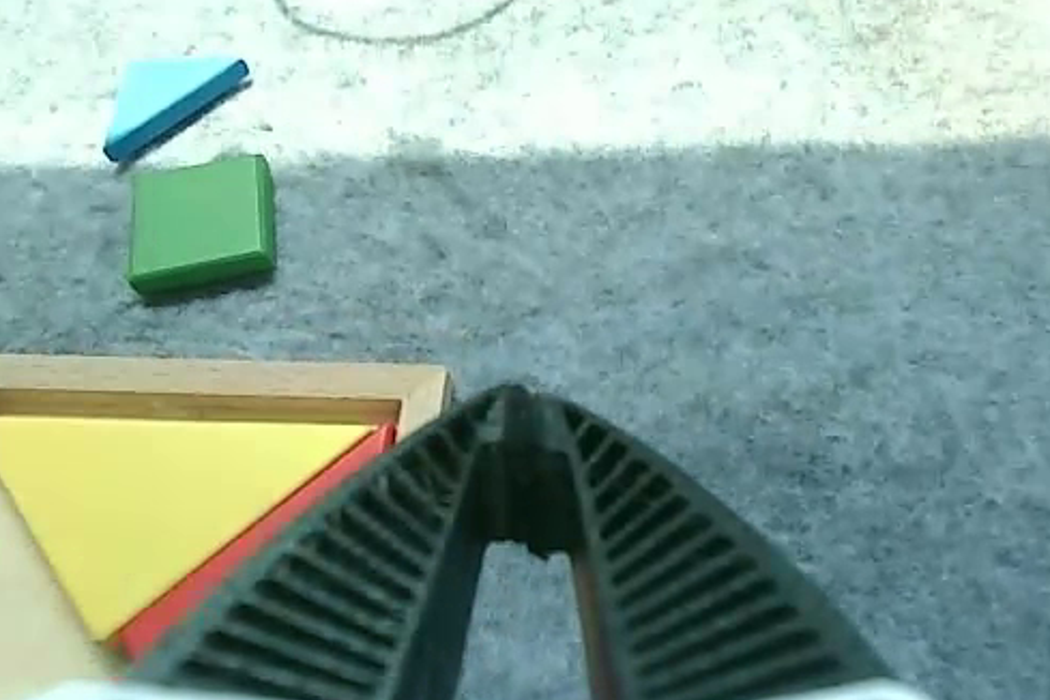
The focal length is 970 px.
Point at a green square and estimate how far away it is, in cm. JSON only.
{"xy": [200, 217], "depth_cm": 25.5}
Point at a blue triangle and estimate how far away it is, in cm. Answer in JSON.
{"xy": [162, 95], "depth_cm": 28.1}
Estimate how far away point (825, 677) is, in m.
0.080
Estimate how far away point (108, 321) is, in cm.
24.8
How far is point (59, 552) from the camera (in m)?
0.205
